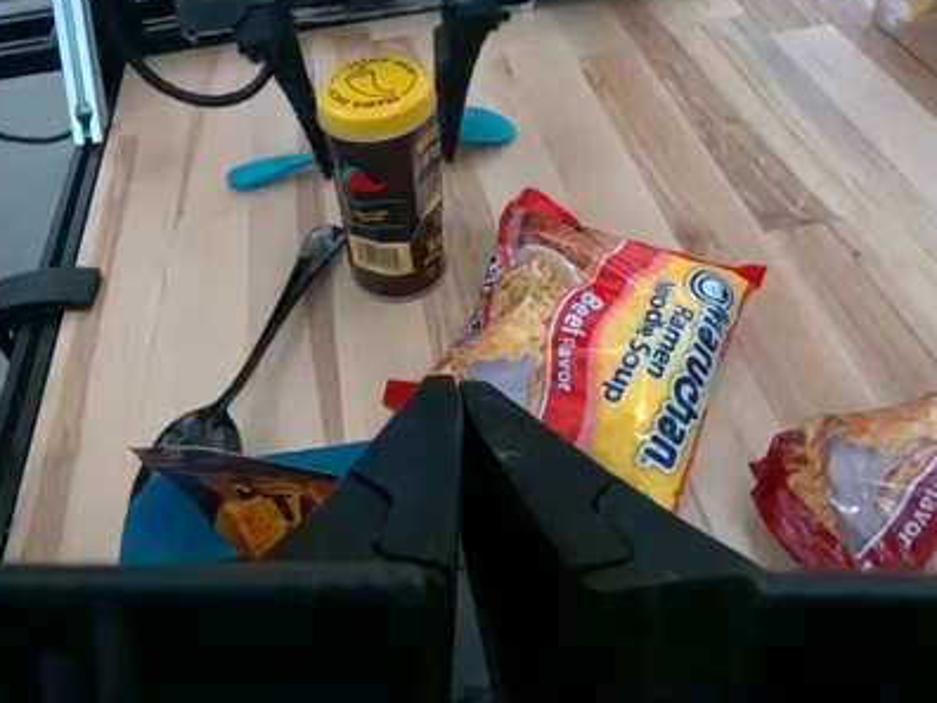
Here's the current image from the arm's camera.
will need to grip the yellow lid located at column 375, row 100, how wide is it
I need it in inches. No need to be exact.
Around 2 in.
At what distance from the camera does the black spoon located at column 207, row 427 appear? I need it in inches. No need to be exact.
Around 12 in.
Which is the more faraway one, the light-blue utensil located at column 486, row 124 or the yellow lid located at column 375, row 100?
The light-blue utensil.
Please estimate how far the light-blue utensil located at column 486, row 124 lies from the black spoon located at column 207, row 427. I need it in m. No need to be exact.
Around 0.25 m.
